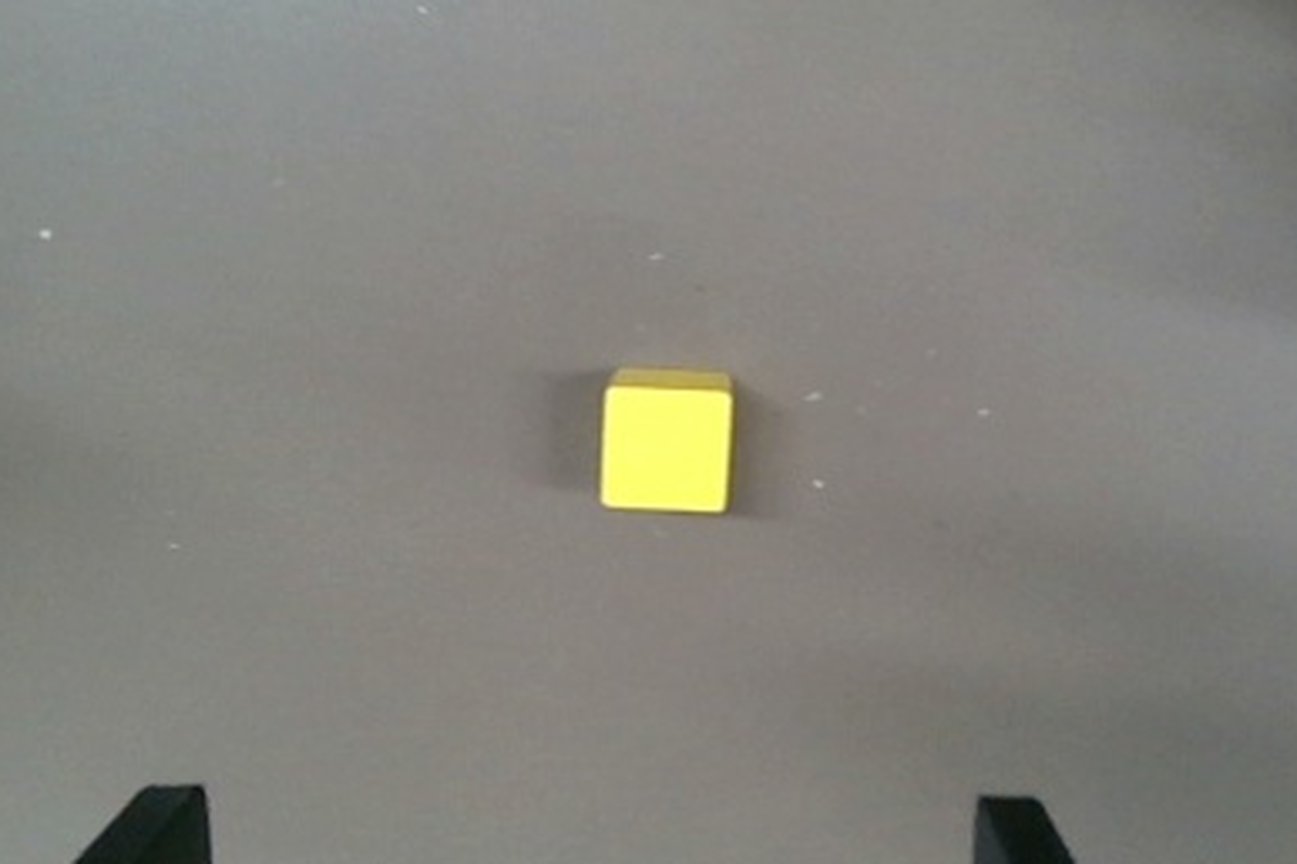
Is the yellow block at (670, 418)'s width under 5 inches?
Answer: Yes
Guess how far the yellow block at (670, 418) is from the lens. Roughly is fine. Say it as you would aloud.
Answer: Twenty inches
